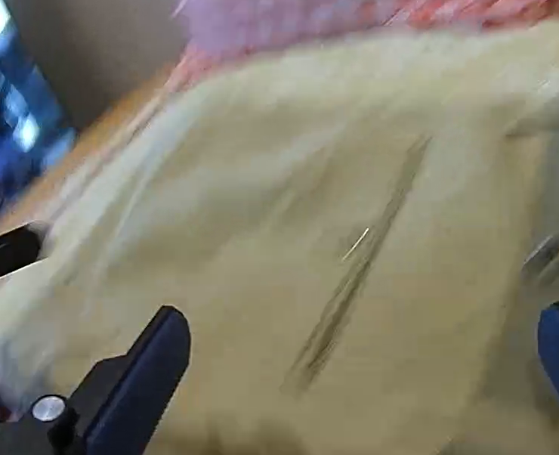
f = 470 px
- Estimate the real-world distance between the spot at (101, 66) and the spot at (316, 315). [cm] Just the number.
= 105.1
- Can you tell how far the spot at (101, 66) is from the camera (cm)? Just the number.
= 104.3
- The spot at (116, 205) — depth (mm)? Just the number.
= 403
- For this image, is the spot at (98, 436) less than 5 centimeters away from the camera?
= Nope
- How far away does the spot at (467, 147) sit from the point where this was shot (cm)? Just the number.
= 23.1
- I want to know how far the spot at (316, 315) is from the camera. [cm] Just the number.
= 20.1
